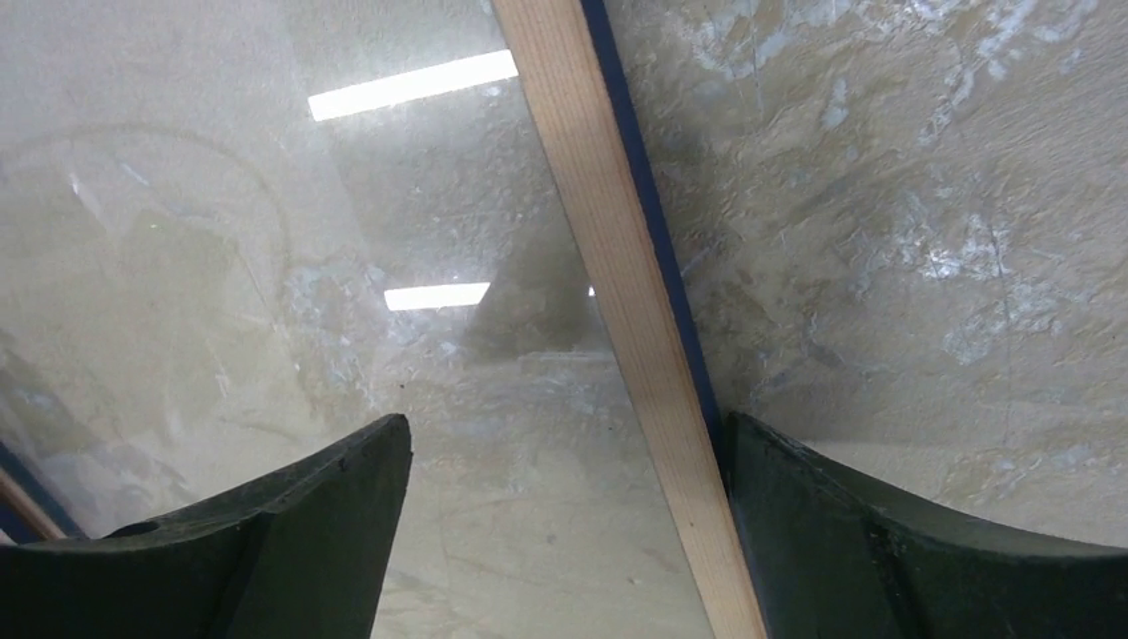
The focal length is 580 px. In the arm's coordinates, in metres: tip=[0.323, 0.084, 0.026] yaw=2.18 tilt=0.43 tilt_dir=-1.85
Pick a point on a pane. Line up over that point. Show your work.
Pane: at (233, 232)
Where the gripper would land: (581, 399)
Error right in the picture: about -0.103 m
Error up in the picture: about 0.040 m
Picture right, in the arm's axes = (cos(yaw), sin(yaw)) = (cos(2.18), sin(2.18)) = (-0.572, 0.820)
Picture up, in the arm's axes = (-sin(yaw), cos(yaw)) = (-0.820, -0.572)
Move = error right * picture right + error up * picture up = -0.103 * (-0.572, 0.820) + 0.040 * (-0.820, -0.572) = (0.026, -0.107) m
New position = tip + move = (0.323, 0.084) + (0.026, -0.107) = (0.349, -0.023) m
Distance to move = sqrt(0.026^2 + (-0.107)^2) = 0.110 m
Lined up before the move (within 0.02 m)? 0.110 >= 0.02, so no
